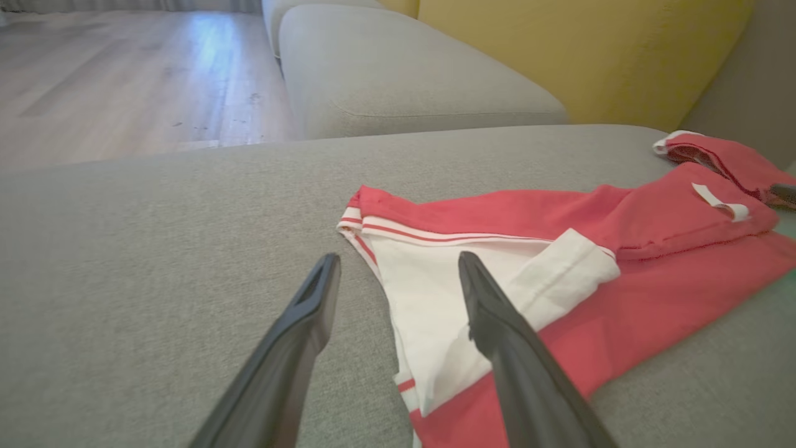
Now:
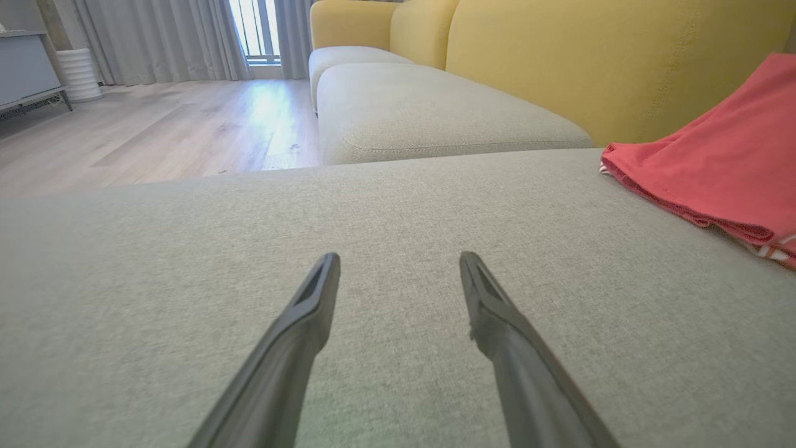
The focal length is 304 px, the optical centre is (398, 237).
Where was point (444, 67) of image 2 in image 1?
[416, 15]
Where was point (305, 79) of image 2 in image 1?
[255, 14]
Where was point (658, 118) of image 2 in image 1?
[627, 95]
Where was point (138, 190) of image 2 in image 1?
[144, 168]
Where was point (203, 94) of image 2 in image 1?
[137, 27]
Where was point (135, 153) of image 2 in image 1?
[69, 100]
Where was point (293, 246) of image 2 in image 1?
[343, 236]
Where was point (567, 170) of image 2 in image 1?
[559, 154]
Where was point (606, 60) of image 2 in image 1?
[586, 32]
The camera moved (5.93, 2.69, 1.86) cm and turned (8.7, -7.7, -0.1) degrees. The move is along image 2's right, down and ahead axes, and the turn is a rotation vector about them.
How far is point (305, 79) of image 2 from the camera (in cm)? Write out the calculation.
In image 1: (255, 14)
Lens distortion: small
Corrected for the turn = (255, 14) rotated by (-8.7, 7.7, 0.1) degrees = (313, 87)
Disparity in x = 313 - 305 = 8 px, too small to triangulate
Estimated depth ≈ 316.3 cm
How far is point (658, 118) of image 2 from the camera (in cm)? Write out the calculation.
In image 1: (627, 95)
Lens distortion: too large to triangulate
Estimated depth ≈ 57.8 cm
